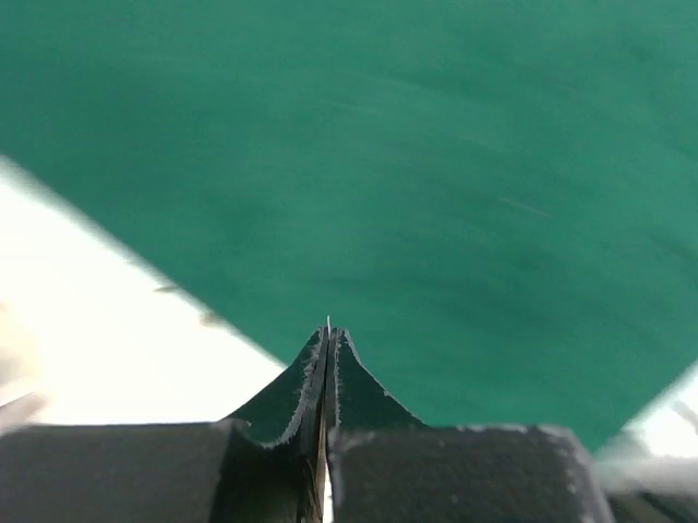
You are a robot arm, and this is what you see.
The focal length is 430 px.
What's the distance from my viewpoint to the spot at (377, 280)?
About 265 mm.
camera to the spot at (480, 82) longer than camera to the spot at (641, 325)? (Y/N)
N.
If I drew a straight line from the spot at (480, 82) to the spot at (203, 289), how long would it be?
About 193 mm.
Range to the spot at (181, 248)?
About 232 mm.
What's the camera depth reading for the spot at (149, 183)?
About 216 mm.
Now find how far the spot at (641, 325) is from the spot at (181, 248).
About 337 mm.
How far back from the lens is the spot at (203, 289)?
About 244 mm.
